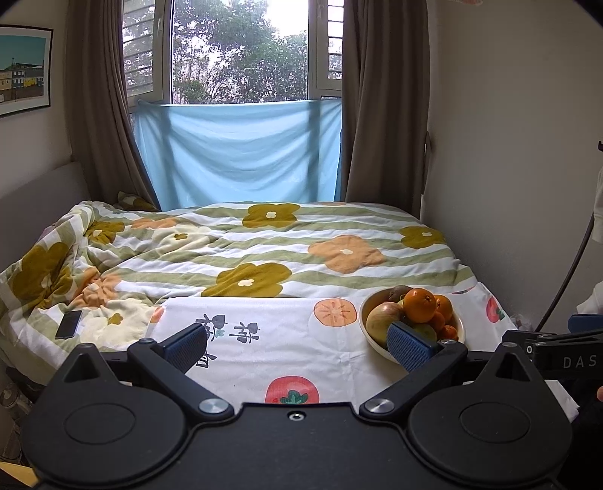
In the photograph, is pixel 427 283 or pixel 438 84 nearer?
pixel 427 283

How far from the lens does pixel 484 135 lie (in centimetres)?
93.6

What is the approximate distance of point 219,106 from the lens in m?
1.456

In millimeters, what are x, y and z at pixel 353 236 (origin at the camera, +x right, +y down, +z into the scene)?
(243, -105, 1185)

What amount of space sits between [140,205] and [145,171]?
0.224 m

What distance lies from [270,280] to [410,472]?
87.9 cm

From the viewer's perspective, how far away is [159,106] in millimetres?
1392

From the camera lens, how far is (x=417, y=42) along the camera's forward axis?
1.137 metres

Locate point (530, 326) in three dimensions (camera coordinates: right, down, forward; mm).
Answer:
(854, 238, 742)

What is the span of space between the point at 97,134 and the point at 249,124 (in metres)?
0.993

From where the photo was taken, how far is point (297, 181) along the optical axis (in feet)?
5.699

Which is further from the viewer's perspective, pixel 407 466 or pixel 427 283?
pixel 427 283

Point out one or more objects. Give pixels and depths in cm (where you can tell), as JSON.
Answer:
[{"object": "yellowish apple", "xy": [383, 319], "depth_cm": 40.9}, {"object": "brown kiwi", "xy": [400, 292]}, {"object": "flowered quilt", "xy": [245, 256], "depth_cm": 105.9}, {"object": "dark phone", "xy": [69, 324], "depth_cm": 67.3}, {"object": "cream bowl", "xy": [364, 320]}]

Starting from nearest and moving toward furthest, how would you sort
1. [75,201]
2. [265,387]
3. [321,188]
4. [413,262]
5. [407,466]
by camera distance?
[407,466], [265,387], [413,262], [75,201], [321,188]

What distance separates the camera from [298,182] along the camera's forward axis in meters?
1.741

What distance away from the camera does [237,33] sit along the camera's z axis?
4.090 feet

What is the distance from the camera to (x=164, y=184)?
1649 mm

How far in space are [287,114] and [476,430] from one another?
1.744 m
